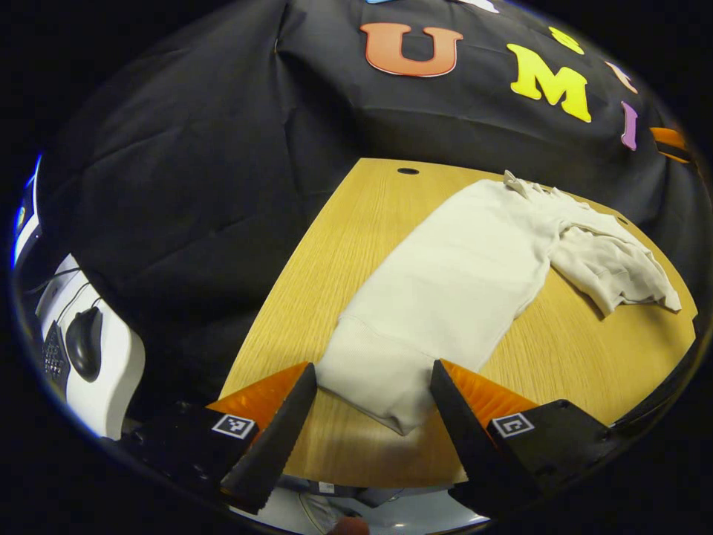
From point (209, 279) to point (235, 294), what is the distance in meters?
0.112

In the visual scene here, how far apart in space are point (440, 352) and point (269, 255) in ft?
2.298

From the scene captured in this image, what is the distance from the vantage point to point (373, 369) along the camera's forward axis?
0.452 ft

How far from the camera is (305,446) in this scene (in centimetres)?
9.9

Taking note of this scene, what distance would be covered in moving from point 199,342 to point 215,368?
5.19 inches

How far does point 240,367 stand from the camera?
142 mm

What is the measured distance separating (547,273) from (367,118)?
66.9cm

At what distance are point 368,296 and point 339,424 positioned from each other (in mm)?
111

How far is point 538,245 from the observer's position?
230mm

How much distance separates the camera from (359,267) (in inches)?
8.98

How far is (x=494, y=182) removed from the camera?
1.277 feet

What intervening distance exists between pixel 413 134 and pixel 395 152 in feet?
0.287

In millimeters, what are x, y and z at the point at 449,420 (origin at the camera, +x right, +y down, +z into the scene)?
(45, 88, 89)

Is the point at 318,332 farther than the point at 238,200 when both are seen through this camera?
No

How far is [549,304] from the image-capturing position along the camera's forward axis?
17.3 cm

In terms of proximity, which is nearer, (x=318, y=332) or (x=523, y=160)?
(x=318, y=332)

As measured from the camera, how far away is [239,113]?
449mm

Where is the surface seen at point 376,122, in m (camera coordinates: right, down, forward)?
(0.047, -0.493, 0.590)

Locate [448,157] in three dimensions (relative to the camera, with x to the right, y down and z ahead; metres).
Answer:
(0.277, -0.392, 0.630)

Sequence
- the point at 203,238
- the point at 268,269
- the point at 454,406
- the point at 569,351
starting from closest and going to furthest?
1. the point at 454,406
2. the point at 569,351
3. the point at 203,238
4. the point at 268,269

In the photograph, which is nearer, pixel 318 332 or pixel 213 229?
pixel 318 332

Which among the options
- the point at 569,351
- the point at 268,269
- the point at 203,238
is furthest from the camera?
the point at 268,269

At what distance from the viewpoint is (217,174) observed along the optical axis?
501mm
